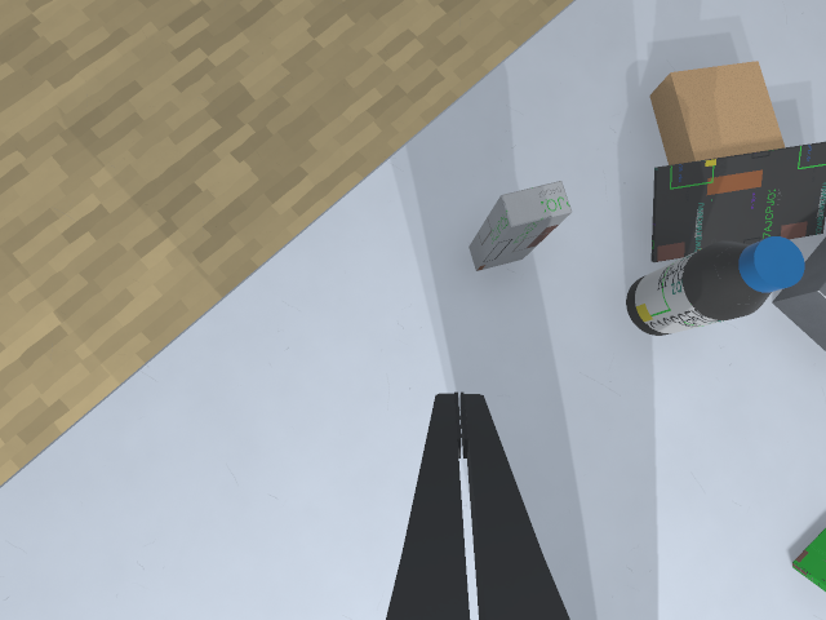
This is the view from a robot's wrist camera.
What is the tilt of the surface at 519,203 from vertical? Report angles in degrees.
Approx. 90 deg
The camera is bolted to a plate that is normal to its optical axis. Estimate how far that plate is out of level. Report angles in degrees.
Approx. 11 deg
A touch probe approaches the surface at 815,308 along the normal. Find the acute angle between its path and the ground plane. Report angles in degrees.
Approx. 0 deg
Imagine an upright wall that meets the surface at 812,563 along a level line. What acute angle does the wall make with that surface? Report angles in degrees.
Approx. 41 deg
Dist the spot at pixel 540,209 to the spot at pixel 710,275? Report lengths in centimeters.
Approx. 11.4 cm
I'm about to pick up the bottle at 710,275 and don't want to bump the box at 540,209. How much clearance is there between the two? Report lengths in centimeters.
Approx. 8.9 cm
